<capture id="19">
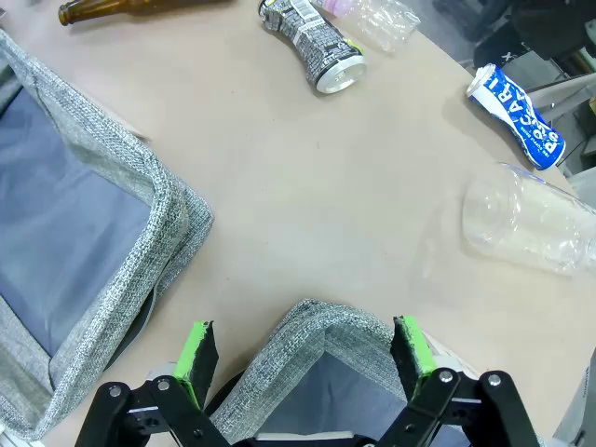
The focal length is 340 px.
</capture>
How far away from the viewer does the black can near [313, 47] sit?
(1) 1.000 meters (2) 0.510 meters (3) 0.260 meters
(3) 0.260 meters
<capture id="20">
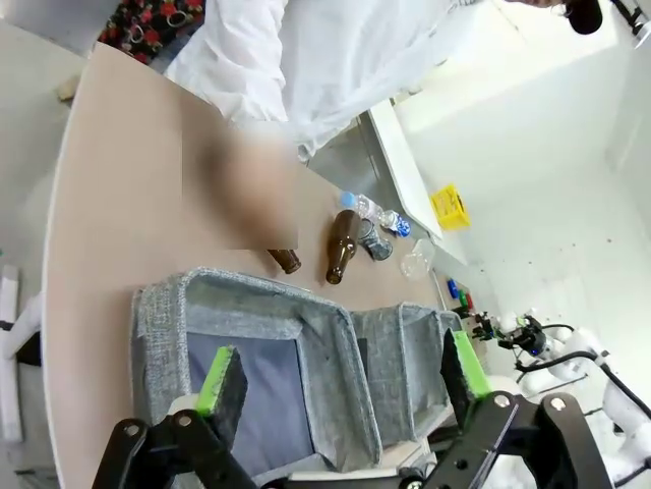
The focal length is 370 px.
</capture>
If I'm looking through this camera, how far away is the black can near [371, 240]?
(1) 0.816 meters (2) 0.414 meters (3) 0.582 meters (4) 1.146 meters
(1) 0.816 meters
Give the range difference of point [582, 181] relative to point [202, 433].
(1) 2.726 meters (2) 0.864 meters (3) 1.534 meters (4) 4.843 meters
(1) 2.726 meters
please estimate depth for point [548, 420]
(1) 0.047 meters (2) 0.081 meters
(2) 0.081 meters
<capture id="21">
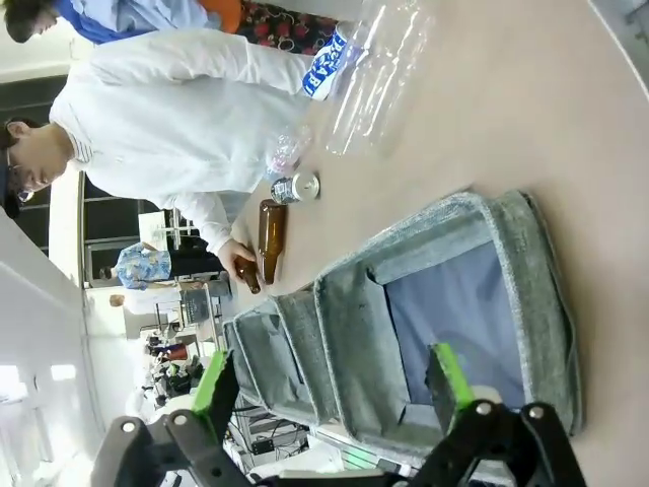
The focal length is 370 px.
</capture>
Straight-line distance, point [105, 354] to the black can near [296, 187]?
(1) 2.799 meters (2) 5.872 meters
(2) 5.872 meters
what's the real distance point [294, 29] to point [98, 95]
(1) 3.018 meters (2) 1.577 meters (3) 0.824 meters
(3) 0.824 meters
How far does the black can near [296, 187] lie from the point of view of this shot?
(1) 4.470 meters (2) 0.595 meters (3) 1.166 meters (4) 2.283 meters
(2) 0.595 meters
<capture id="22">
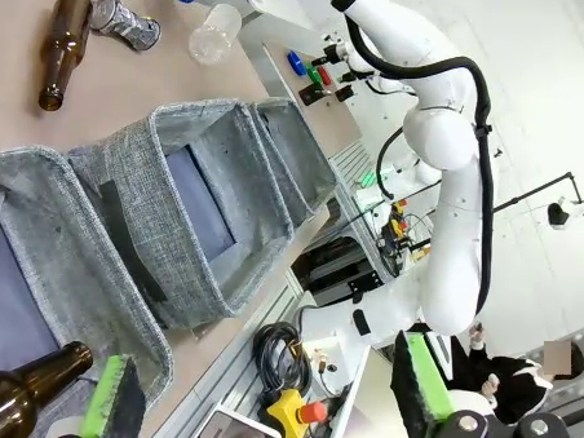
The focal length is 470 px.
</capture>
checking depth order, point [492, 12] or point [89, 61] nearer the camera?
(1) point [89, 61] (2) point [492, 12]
(1) point [89, 61]
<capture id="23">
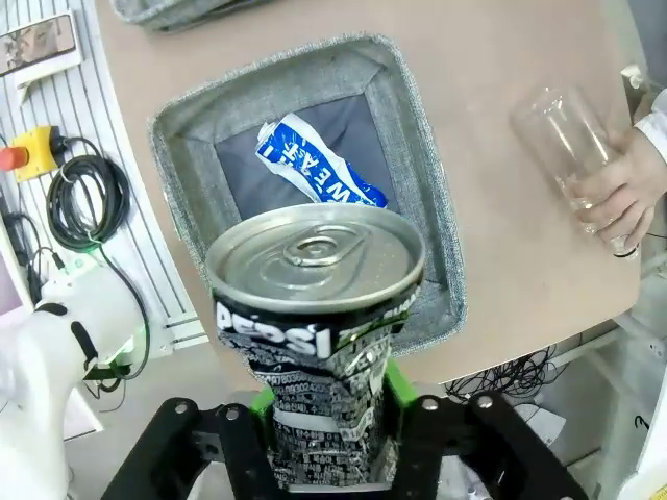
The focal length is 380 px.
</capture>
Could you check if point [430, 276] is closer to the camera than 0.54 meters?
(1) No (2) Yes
(2) Yes
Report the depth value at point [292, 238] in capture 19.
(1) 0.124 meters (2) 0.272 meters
(2) 0.272 meters
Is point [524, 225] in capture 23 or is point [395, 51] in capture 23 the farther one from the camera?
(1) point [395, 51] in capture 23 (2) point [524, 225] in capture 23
(2) point [524, 225] in capture 23
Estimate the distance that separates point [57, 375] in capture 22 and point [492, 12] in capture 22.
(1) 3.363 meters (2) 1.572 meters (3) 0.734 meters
(1) 3.363 meters
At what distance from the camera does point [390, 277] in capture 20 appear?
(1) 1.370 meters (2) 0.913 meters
(2) 0.913 meters
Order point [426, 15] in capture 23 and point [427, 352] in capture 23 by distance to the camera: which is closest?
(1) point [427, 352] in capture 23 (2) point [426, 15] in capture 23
(2) point [426, 15] in capture 23
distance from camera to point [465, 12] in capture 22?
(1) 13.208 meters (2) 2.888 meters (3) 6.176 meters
(2) 2.888 meters
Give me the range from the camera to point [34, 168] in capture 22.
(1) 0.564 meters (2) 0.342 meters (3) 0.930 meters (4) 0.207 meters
(2) 0.342 meters
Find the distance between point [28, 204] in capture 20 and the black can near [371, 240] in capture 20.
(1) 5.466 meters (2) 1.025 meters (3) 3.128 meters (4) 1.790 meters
(2) 1.025 meters
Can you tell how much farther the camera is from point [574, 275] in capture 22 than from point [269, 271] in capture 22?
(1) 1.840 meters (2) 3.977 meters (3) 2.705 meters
(3) 2.705 meters
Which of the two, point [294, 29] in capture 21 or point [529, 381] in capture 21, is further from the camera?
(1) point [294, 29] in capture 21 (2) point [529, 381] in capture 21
(1) point [294, 29] in capture 21
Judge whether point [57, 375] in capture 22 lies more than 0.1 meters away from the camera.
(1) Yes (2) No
(1) Yes
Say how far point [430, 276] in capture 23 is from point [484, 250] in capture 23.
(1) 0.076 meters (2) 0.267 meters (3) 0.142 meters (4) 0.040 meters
(1) 0.076 meters
